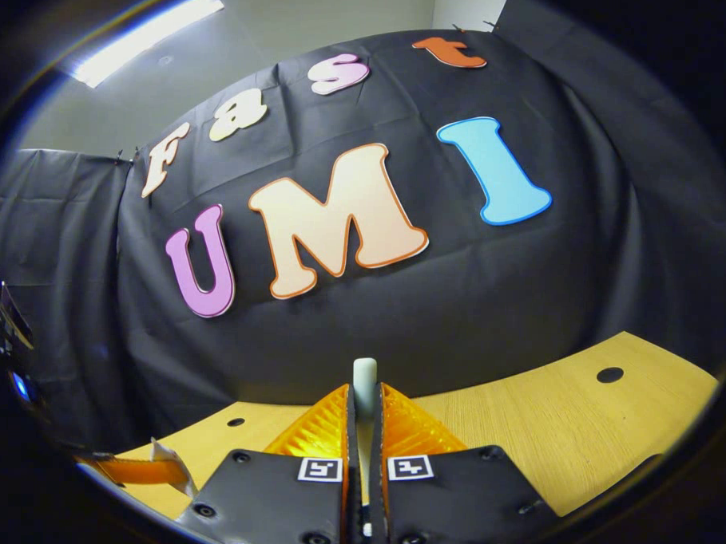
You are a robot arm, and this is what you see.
<question>What distance is the surface at column 574, row 311 from the camera at?
A: 6.4 cm
B: 11.9 cm
C: 22.2 cm
D: 41.5 cm</question>
<answer>D</answer>
<question>The toothbrush seen at column 365, row 375 is how far from the camera?
A: 27.3 cm
B: 13.3 cm</question>
<answer>B</answer>
<question>Determine the additional camera distance of the surface at column 193, row 218 over the surface at column 546, row 117.
A: 34.6 cm
B: 22.2 cm
C: 53.8 cm</question>
<answer>B</answer>
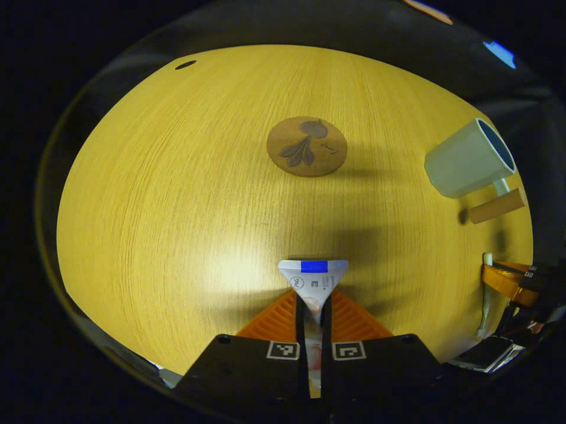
<question>What distance is the round brown coaster seen at column 307, row 146 from the camera at?
A: 18.5 cm
B: 35.8 cm</question>
<answer>A</answer>
<question>The white toothpaste tube seen at column 314, row 275 is how far from the camera?
A: 12.5 cm
B: 5.5 cm
C: 8.3 cm</question>
<answer>A</answer>
<question>Determine the additional camera distance of the wooden desktop seen at column 175, row 206 over the surface at column 281, row 264.
A: 7.0 cm
B: 13.8 cm
C: 3.6 cm</question>
<answer>C</answer>
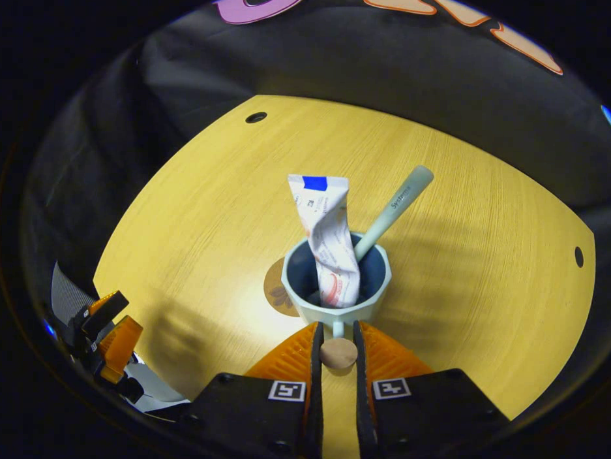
<question>What distance is the round brown coaster seen at column 276, row 287 from the camera at?
A: 5.2 cm
B: 8.8 cm
C: 15.1 cm
D: 25.9 cm</question>
<answer>D</answer>
<question>The pale blue-grey cup seen at column 311, row 311 is how far from the camera?
A: 13.4 cm
B: 7.1 cm
C: 25.3 cm
D: 47.8 cm</question>
<answer>A</answer>
<question>Determine the additional camera distance of the surface at column 266, row 256 over the surface at column 412, row 273.
A: 2.1 cm
B: 1.0 cm
C: 4.6 cm</question>
<answer>C</answer>
